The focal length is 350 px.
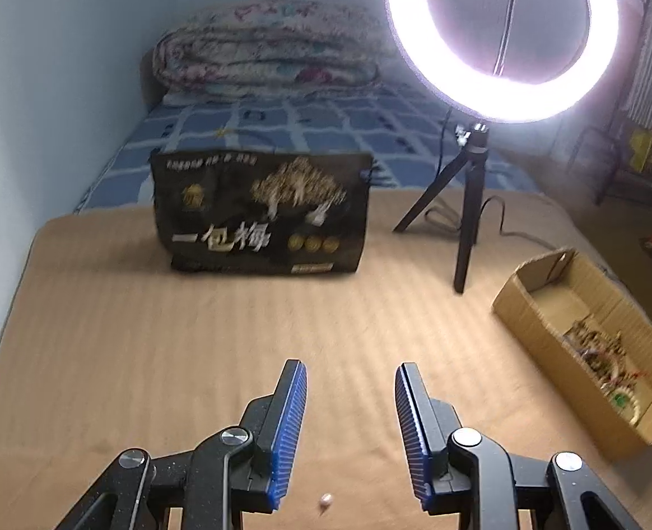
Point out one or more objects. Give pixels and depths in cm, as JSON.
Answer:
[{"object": "black snack bag", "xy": [260, 214], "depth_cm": 36.8}, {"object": "small pearl-like bead", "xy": [325, 501], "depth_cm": 22.1}]

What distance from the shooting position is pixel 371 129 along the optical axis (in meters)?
0.843

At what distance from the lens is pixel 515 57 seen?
0.271 metres

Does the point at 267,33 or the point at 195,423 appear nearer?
the point at 195,423

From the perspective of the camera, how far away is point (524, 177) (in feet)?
2.416

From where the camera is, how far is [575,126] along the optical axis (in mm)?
1630

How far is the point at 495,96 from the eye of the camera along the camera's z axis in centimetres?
29.9

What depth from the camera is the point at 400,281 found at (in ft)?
1.365

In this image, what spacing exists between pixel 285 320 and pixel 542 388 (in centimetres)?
29.2

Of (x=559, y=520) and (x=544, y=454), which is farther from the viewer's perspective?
(x=544, y=454)

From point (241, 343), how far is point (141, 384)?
0.110m

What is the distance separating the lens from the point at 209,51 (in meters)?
0.821

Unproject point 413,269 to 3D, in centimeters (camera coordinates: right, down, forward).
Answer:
(11.2, 0.5, 43.5)

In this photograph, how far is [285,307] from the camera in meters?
0.371

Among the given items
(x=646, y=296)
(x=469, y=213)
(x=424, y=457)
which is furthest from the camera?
(x=646, y=296)

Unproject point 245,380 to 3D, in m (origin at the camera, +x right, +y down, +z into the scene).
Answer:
(-0.076, 0.105, 0.300)

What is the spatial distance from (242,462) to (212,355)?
263mm

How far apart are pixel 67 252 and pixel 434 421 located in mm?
512
